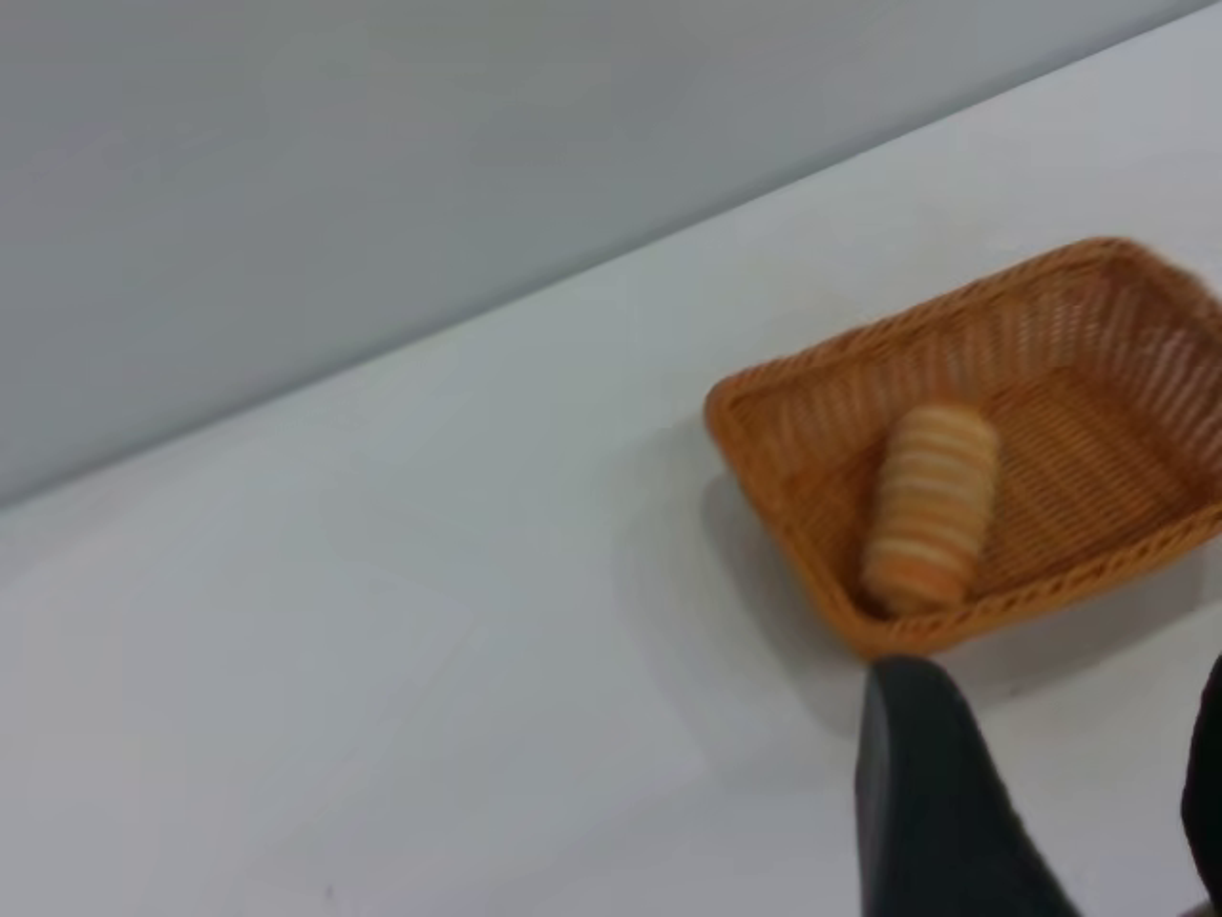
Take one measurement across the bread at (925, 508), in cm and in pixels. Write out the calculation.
Physical size ~ 6.5 cm
Edges: (872, 499), (993, 520)
Size in the image = sqrt((993 - 872)**2 + (520 - 499)**2) = 123 px
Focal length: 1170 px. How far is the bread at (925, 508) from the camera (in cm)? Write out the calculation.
Depth = focal length * physical size / size in the image = 1170 * 6.5 / 123 = 61.8 cm
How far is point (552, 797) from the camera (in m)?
0.612
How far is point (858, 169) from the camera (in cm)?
94.4
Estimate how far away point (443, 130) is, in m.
0.802
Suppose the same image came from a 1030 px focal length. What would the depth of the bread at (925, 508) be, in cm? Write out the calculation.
Depth = focal length * physical size / size in the image = 1030 * 6.5 / 123 = 54.4 cm
